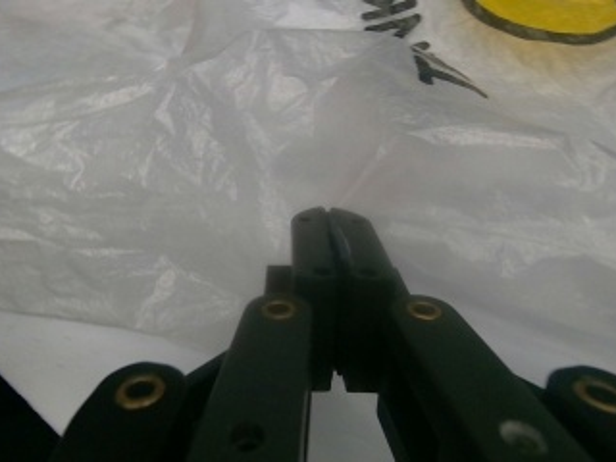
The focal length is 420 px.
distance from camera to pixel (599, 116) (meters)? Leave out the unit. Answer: 0.165
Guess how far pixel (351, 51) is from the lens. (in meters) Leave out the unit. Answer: 0.186
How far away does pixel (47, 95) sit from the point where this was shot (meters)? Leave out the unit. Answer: 0.181
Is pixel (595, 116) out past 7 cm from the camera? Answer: Yes.
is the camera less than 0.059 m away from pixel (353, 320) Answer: No.
